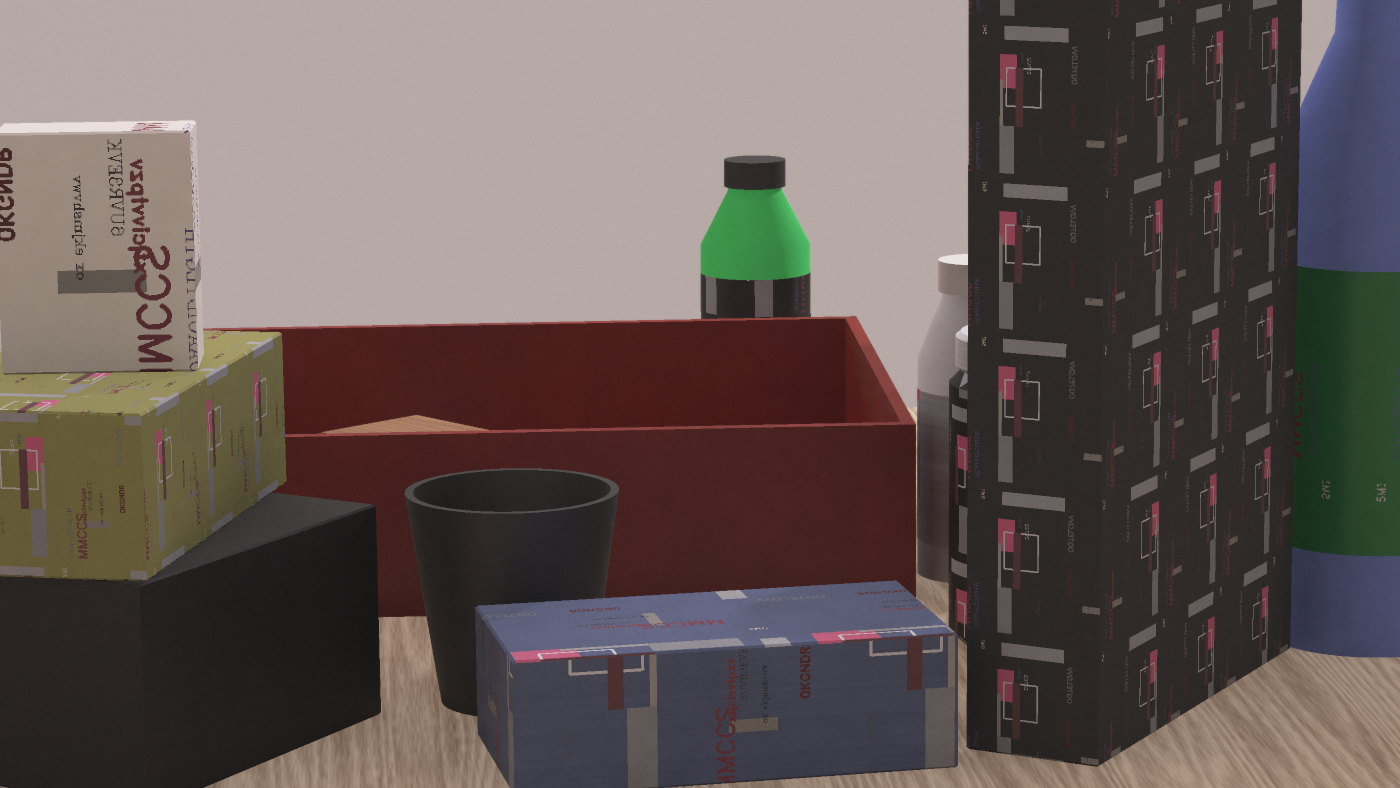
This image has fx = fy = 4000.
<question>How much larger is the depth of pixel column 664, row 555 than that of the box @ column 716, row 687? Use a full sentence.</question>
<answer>Pixel column 664, row 555 sits deeper in the scene than the box @ column 716, row 687, by 0.8 ft.</answer>
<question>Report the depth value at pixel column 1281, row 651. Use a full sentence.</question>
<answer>From the lens, pixel column 1281, row 651 is about 5.1 ft away.</answer>
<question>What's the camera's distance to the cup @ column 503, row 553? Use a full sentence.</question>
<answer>From the look of it, the cup @ column 503, row 553 is 4.7 ft from the camera.</answer>
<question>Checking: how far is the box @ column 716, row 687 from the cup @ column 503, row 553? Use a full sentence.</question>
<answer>The distance separating the box @ column 716, row 687 and the cup @ column 503, row 553 is roughly 0.4 ft.</answer>
